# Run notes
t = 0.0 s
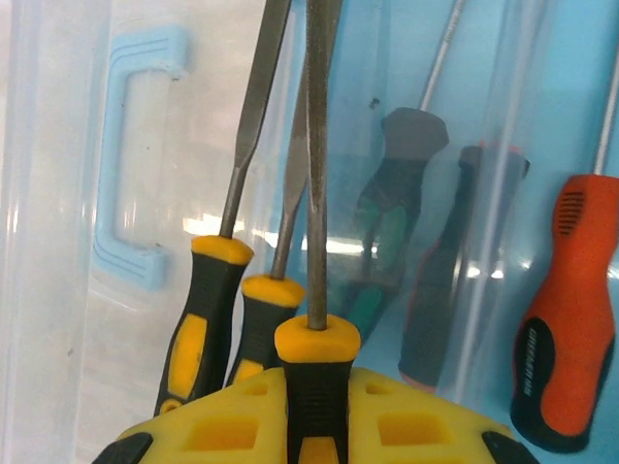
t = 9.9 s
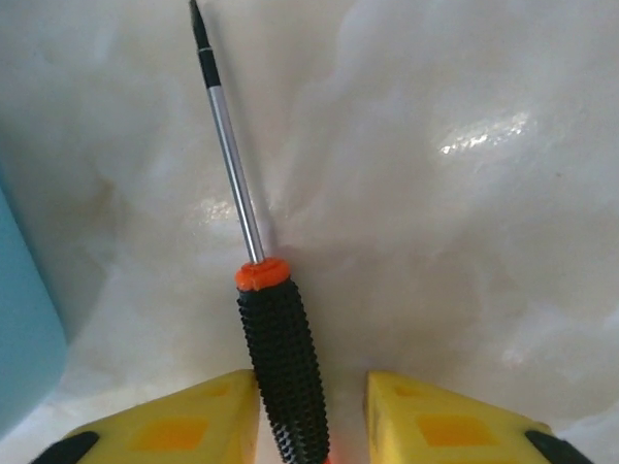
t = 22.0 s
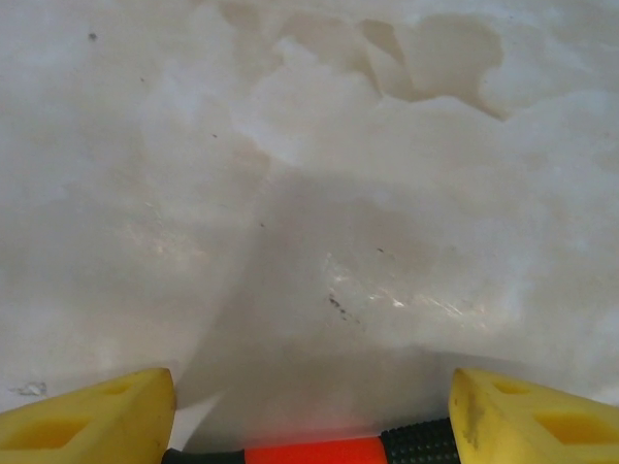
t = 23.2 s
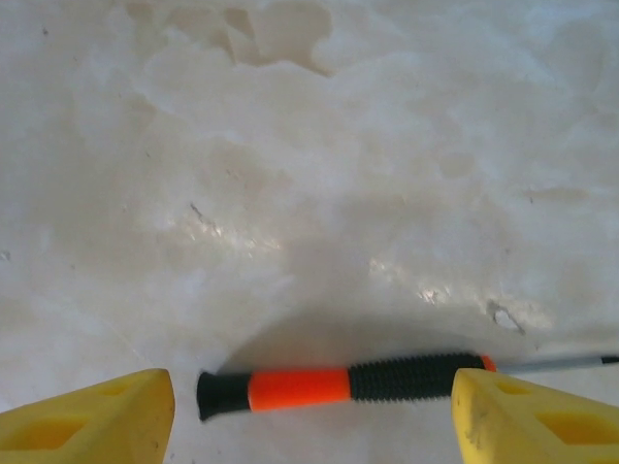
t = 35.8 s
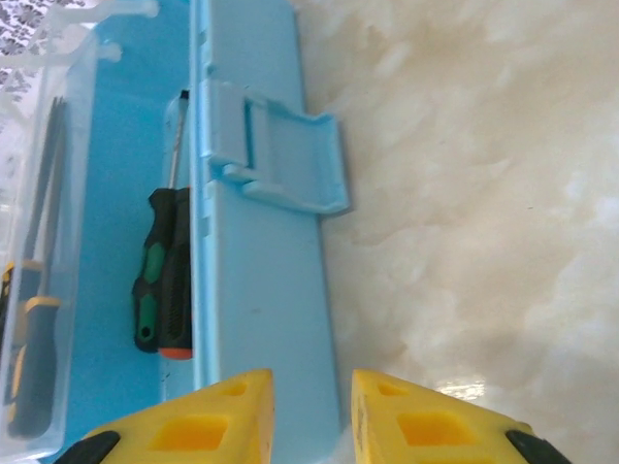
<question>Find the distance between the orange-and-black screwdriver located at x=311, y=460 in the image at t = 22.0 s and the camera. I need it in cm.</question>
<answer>8.9</answer>
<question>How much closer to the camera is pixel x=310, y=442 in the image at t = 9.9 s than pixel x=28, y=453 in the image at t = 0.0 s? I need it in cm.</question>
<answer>16.3</answer>
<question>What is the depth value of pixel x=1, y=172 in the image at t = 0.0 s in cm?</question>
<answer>24.4</answer>
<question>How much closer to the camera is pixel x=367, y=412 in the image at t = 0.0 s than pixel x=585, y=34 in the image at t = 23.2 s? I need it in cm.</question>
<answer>7.3</answer>
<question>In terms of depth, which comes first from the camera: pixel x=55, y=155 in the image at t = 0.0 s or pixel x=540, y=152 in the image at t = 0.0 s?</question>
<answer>pixel x=540, y=152 in the image at t = 0.0 s</answer>
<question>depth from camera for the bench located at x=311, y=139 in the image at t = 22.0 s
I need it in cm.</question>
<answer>10.2</answer>
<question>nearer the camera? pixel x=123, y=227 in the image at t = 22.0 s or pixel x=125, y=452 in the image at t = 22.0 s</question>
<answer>pixel x=125, y=452 in the image at t = 22.0 s</answer>
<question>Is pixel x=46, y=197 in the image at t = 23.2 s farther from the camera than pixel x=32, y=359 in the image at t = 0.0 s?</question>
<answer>no</answer>
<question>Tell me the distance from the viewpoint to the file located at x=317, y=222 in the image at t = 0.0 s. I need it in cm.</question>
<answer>8.0</answer>
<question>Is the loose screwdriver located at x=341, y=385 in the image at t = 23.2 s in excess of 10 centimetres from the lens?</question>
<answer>yes</answer>
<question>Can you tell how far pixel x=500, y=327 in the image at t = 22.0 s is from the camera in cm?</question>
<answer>10.4</answer>
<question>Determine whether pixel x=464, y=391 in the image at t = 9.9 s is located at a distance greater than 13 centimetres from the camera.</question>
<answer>no</answer>
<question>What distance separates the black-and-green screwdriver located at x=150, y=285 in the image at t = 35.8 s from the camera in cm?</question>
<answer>22.7</answer>
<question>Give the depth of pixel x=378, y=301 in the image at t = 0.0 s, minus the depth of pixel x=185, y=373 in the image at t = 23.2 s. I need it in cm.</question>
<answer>3.9</answer>
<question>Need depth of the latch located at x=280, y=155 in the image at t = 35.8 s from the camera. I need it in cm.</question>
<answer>17.2</answer>
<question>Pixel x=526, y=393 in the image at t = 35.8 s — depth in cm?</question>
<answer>12.6</answer>
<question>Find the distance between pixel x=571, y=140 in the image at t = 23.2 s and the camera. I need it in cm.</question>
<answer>14.0</answer>
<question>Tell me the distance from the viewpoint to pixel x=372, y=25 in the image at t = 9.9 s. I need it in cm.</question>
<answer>7.5</answer>
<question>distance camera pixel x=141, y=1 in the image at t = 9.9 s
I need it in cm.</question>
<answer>7.9</answer>
